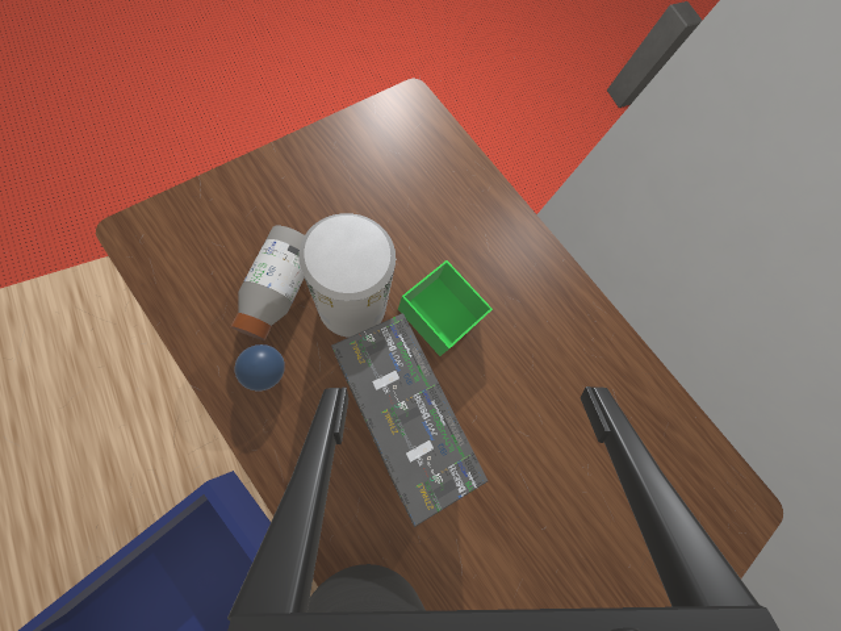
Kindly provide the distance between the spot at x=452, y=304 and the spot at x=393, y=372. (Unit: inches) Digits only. 6
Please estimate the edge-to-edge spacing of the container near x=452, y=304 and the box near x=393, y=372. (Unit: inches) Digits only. 1
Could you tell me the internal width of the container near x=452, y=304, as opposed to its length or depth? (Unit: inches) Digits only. 2
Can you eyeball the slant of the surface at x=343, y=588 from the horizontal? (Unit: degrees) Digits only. 86
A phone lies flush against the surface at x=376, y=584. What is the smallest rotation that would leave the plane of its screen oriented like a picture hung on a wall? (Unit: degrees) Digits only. 4
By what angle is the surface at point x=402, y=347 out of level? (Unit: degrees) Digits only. 0
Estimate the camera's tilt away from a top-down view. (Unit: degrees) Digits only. 18
